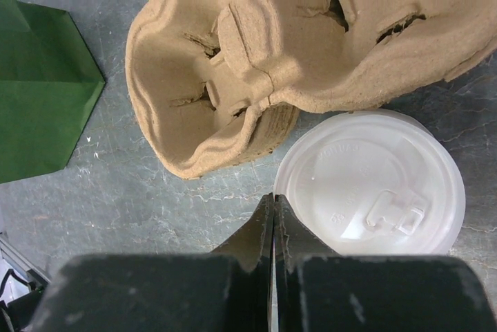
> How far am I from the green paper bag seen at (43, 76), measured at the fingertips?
0.296 m.
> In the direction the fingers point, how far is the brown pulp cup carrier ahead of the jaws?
0.047 m.
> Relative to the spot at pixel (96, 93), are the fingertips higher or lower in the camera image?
Lower.
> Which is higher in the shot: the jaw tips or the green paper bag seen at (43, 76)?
The green paper bag seen at (43, 76).
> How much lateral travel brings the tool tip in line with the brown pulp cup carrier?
Left: 0.017 m.
